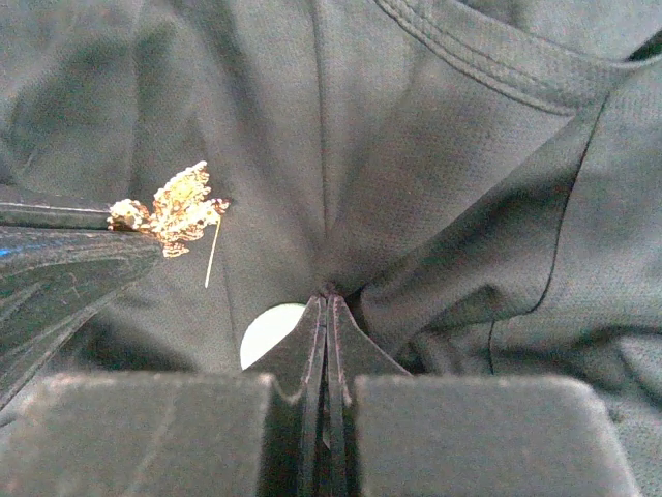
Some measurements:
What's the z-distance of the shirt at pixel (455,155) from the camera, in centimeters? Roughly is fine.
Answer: Approximately 12 cm.
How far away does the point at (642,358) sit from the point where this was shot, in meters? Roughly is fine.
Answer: 0.13 m or so.
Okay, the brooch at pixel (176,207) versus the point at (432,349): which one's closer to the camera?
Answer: Going with the brooch at pixel (176,207).
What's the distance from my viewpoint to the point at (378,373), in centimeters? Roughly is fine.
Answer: Maybe 8 cm.
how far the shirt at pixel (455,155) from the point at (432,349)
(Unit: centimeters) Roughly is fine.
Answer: It's about 7 cm.
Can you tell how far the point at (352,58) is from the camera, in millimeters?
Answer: I'd estimate 135 mm.
